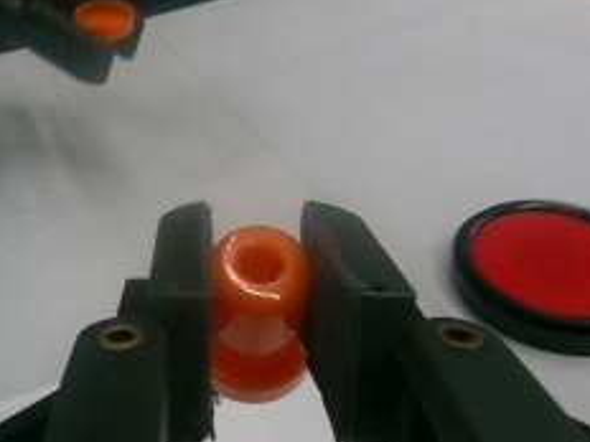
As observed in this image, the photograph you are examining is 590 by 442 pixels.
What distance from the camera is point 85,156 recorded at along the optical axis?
30.6cm

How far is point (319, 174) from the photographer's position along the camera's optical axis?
285 millimetres

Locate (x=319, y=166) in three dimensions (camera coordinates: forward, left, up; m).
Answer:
(0.291, -0.011, 0.028)

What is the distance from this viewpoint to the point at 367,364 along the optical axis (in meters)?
0.074

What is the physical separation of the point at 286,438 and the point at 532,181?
17.1 centimetres

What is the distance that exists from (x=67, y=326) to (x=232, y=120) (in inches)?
6.50

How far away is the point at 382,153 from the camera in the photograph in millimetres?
296

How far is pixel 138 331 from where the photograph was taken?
0.064m

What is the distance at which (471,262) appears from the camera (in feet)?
0.709

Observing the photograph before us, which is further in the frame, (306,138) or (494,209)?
(306,138)

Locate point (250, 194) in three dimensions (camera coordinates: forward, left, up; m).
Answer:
(0.274, 0.023, 0.013)

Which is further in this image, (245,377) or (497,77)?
(497,77)

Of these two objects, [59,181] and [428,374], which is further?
[59,181]

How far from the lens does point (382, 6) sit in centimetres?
45.1

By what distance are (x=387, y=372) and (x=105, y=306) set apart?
171 mm

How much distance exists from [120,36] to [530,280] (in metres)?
0.193

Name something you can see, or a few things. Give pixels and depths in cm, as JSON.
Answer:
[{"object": "orange stamp handle", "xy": [260, 311], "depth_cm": 8.9}, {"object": "orange cap", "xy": [105, 19], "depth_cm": 23.9}]

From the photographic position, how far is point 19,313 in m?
0.217
